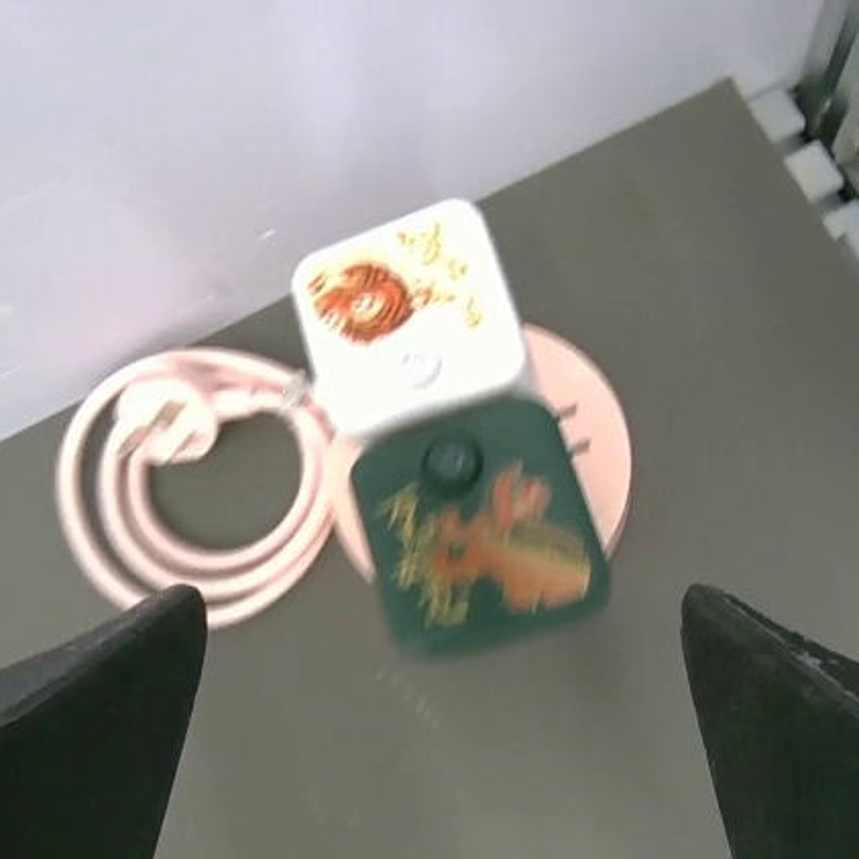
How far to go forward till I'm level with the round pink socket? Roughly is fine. 11 cm.
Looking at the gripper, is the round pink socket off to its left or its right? Right.
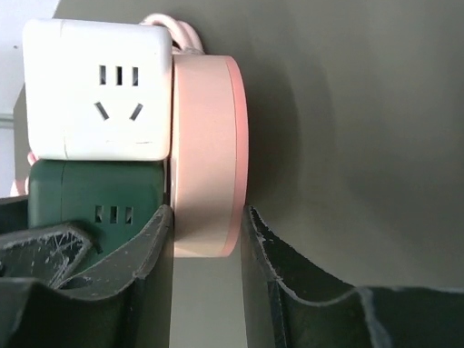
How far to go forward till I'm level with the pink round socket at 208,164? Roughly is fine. 1 cm.
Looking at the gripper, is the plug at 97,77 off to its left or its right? Left.
